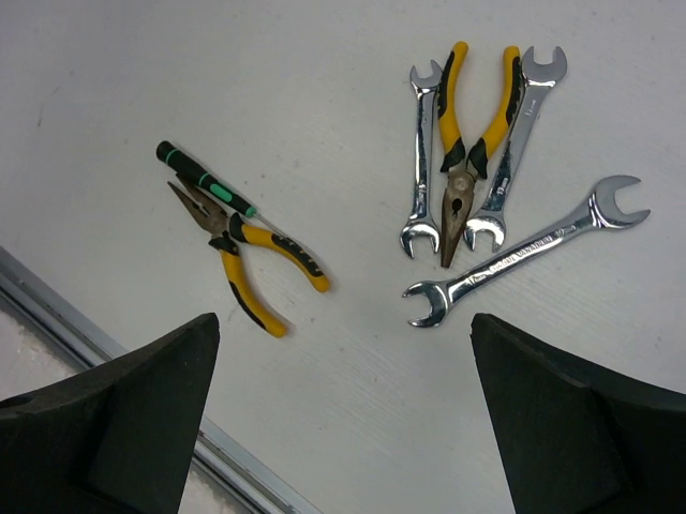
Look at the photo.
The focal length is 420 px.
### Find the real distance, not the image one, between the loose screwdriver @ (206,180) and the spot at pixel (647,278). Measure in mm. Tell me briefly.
Around 329 millimeters.

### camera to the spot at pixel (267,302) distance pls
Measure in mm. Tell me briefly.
Roughly 328 millimeters from the viewpoint.

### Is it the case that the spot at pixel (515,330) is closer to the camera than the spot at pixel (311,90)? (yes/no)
yes

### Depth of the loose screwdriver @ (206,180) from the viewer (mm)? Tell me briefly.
Close to 336 millimeters.

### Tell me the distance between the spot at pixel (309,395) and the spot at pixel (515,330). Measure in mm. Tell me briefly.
Best guess: 224 millimeters.

